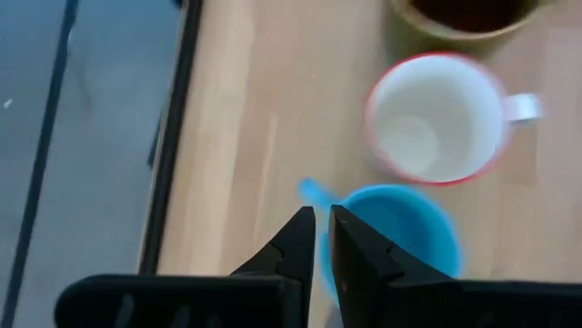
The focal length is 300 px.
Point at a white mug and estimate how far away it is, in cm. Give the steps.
Pixel: (441, 113)
Edge pixels: (376, 83), (499, 153)
Span in pixels = √((499 − 376)² + (153 − 83)²) = 142 px
Actual span ≈ 8.4 cm
Depth = focal length × actual span ÷ span in pixels = 300 × 8.4 ÷ 142 = 17.7 cm
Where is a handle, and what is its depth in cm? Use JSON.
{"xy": [524, 106], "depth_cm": 18.2}
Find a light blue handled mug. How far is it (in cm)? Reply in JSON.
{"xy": [393, 208], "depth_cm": 22.5}
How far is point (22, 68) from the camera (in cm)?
164.7
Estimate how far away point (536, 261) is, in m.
0.379
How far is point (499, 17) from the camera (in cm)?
22.2
